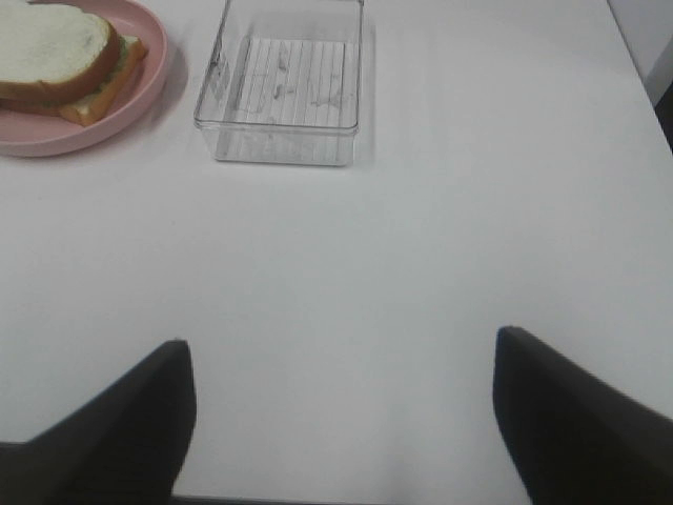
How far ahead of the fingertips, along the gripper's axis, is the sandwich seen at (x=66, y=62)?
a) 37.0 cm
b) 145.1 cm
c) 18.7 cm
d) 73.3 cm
a)

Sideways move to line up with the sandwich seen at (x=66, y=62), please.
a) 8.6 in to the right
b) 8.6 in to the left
b)

